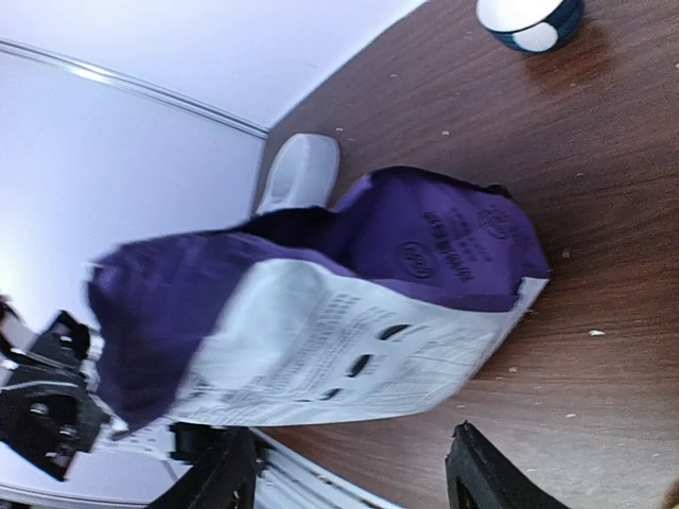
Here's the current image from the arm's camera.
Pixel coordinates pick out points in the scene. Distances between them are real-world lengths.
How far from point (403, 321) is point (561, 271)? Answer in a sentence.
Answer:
The distance of point (561, 271) from point (403, 321) is about 17cm.
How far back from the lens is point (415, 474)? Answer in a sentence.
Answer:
Seen from the camera, point (415, 474) lies at a depth of 31cm.
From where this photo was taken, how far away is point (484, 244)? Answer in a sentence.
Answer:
In this image, the depth of point (484, 244) is roughly 19cm.
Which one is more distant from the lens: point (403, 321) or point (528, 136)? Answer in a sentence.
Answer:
Measured from the camera, the farther of point (403, 321) and point (528, 136) is point (528, 136).
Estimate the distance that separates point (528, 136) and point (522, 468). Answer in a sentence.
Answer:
The real-world distance between point (528, 136) and point (522, 468) is approximately 29cm.
